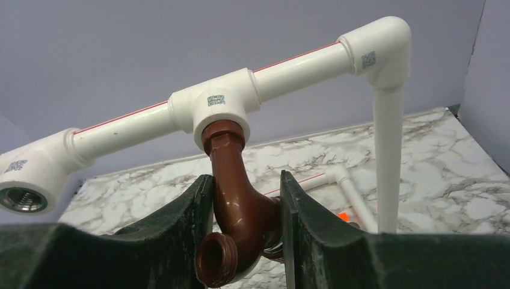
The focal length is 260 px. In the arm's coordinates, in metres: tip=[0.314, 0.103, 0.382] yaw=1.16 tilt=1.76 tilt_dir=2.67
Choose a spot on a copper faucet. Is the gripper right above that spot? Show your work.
Copper faucet: at (237, 199)
Going straight down, the gripper lands at: (247, 179)
Offset right in the image ~ -0.001 m
Offset up in the image ~ -0.021 m
Image right, in the arm's axes = (cos(yaw), sin(yaw)) = (cos(1.16), sin(1.16)) = (0.399, 0.917)
Image up, in the arm's axes = (-sin(yaw), cos(yaw)) = (-0.917, 0.399)
Move = offset right * image right + offset up * image up = -0.001 * (0.399, 0.917) + (-0.021) * (-0.917, 0.399) = (0.019, -0.009) m
New position = tip + move = (0.314, 0.103) + (0.019, -0.009) = (0.333, 0.094) m
Length of the move = sqrt(0.019**2 + (-0.009)**2) = 0.021 m
Lined up (within 0.02 m)? 0.021 >= 0.02, so no
